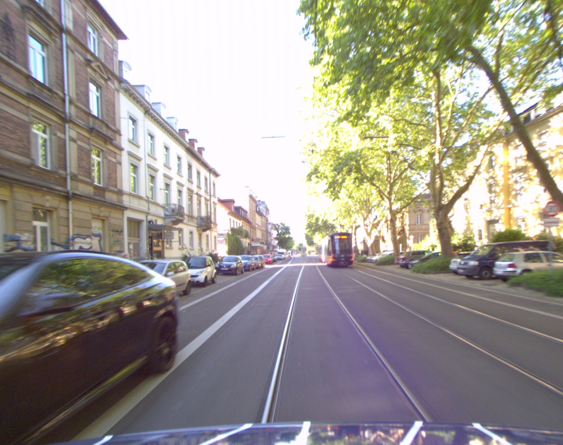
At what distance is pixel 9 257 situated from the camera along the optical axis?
13482 mm

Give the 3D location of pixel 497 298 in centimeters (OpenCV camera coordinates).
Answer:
(779, 270, 1106)

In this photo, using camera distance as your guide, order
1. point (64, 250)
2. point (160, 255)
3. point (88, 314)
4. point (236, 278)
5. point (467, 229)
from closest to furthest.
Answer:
1. point (88, 314)
2. point (64, 250)
3. point (236, 278)
4. point (160, 255)
5. point (467, 229)

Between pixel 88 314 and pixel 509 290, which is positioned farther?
pixel 509 290

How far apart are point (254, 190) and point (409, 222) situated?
120 ft

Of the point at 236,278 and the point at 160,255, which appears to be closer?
the point at 236,278

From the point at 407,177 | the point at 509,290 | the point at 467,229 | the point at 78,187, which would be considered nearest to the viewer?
the point at 509,290

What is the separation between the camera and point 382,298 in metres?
11.3

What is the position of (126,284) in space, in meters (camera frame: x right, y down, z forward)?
(-1.91, 0.79, 4.26)

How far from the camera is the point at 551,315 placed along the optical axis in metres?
7.75

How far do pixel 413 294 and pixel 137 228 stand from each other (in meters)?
19.1

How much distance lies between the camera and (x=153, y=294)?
4.80 metres

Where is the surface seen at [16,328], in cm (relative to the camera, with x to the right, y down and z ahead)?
(-196, 80, 257)

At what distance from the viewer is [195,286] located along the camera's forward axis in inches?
685

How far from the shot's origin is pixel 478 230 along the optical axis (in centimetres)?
3756

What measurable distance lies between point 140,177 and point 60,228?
8604 mm

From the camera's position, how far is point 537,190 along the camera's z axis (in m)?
28.0

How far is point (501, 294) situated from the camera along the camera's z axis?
1195 cm

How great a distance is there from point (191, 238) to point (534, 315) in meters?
30.5

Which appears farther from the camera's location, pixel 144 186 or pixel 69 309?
pixel 144 186

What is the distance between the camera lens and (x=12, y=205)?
1372 centimetres

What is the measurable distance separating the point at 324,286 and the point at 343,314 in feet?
22.1

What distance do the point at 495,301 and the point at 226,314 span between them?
28.6ft
